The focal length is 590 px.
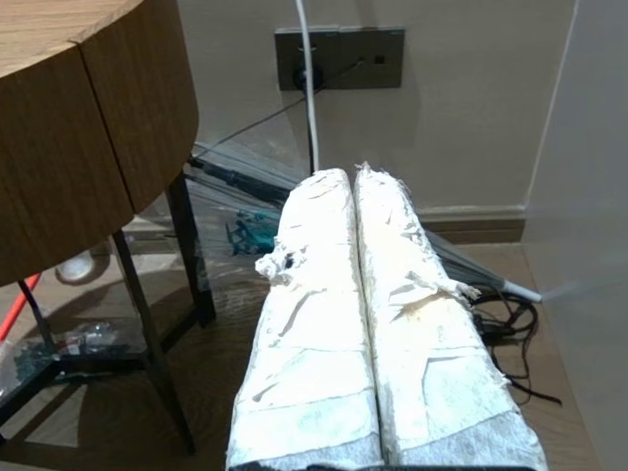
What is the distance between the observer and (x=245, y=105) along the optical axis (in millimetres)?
851

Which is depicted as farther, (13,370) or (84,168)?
(13,370)

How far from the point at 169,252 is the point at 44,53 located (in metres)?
0.705

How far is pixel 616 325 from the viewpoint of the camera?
67.7 cm

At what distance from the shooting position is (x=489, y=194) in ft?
3.179

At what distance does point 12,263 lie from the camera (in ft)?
1.357

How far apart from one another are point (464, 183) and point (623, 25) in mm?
374

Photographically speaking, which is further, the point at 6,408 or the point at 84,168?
the point at 6,408

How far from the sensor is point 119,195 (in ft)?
1.464

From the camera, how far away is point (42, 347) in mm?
900

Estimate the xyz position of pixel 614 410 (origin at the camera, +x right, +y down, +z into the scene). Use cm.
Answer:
(35.5, 20.7, 69.0)

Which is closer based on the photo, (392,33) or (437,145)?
(392,33)

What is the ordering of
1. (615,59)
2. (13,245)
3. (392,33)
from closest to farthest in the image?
(13,245) → (615,59) → (392,33)

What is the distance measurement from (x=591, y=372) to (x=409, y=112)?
1.410 ft

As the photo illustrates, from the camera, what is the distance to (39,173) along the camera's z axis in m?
0.386

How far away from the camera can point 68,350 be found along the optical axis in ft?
2.935

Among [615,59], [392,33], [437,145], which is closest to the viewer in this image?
[615,59]

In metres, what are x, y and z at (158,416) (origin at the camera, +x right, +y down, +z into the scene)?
(-0.219, 0.255, 0.820)

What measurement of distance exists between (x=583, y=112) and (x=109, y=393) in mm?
753

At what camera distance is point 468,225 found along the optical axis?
3.323 ft

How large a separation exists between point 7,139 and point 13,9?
0.347ft

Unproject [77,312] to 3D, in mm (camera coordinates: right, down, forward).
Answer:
(-394, 127, 962)

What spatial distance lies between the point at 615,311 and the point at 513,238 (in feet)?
1.163
